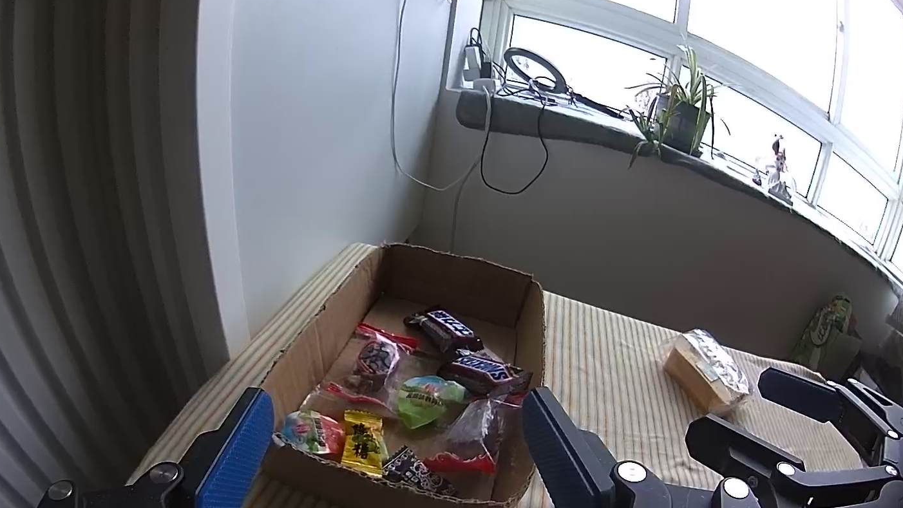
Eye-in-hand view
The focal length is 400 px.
**Question:** With x increasing toward the image's left edge, which of the wrapped cake-like snack or the yellow candy @ column 364, row 439 has the larger x?
**Answer:** the yellow candy

**Question:** If the wrapped cake-like snack had been mistakenly moved to exactly where the yellow candy @ column 364, row 439 is, which way would it need to go back in the image, right or left?
**Answer:** right

